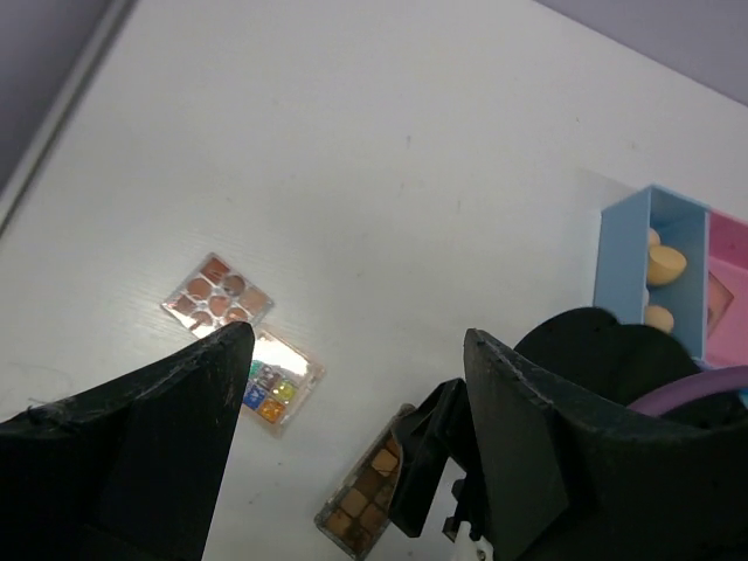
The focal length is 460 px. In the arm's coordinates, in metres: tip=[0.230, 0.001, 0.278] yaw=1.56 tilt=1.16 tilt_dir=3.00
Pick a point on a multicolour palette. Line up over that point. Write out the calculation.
Multicolour palette: at (284, 376)
Where the gripper would land: (284, 379)
Offset right in the image ≈ 0.000 m
Offset up in the image ≈ 0.002 m
Image right, in the arm's axes = (cos(yaw), sin(yaw)) = (cos(1.56), sin(1.56)) = (0.011, 1.000)
Image up, in the arm's axes = (-sin(yaw), cos(yaw)) = (-1.000, 0.011)
Move = offset right × image right + offset up × image up = 0.000 × (0.011, 1.000) + 0.002 × (-1.000, 0.011) = (-0.002, 0.000) m
Goal = tip + move = (0.230, 0.001) + (-0.002, 0.000) = (0.228, 0.001) m
Distance to move = √((-0.002)² + 0.000²) = 0.002 m
Lined up already (within 0.02 m)? 0.002 < 0.02, so yes
